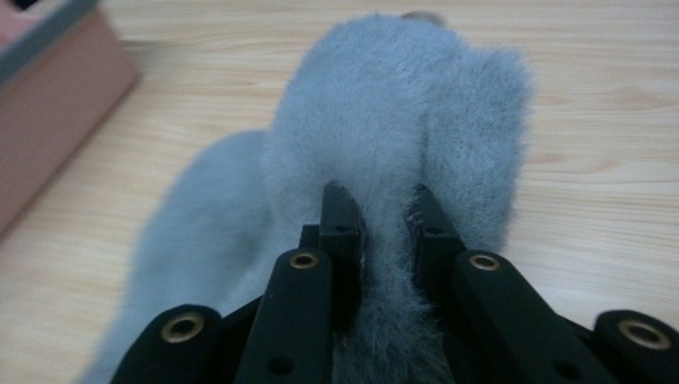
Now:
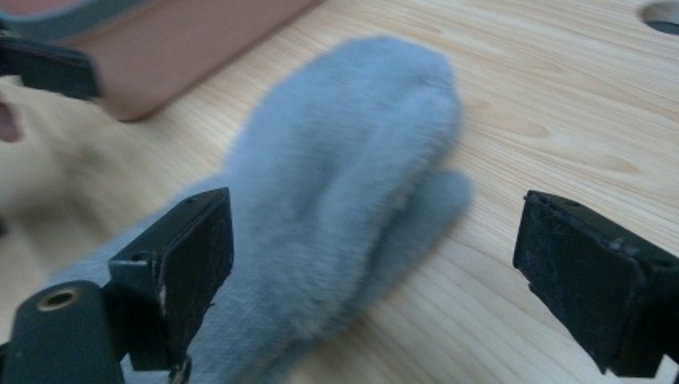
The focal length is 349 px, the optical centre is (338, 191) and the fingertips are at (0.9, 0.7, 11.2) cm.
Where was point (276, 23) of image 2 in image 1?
[93, 123]
